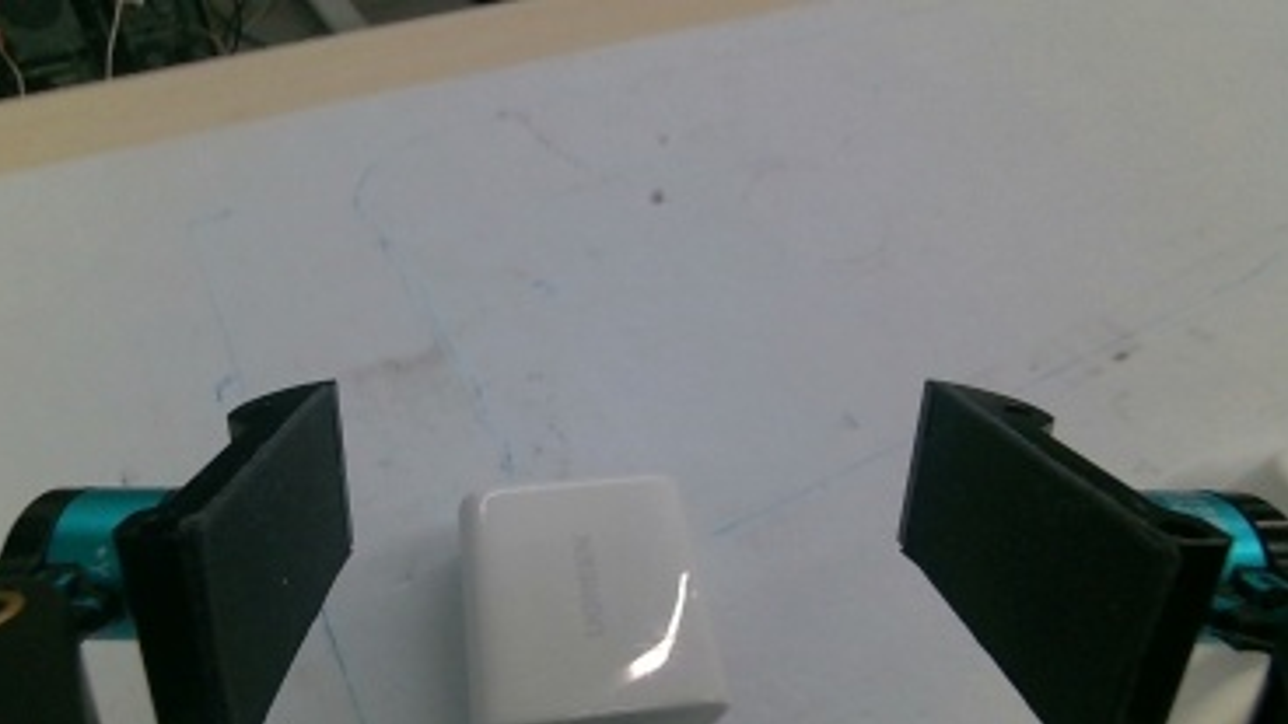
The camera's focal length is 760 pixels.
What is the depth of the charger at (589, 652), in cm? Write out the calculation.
Physical span ≈ 4.2 cm
Endpoints: (471, 661), (712, 643)
Apparent span = √((712 − 471)² + (661 − 643)²) = 242 px
Distance = focal length × physical span / apparent span = 760 × 4.2 / 242 = 13.2 cm
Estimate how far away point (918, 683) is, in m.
0.160
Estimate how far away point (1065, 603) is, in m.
0.077
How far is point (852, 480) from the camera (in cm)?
19.0
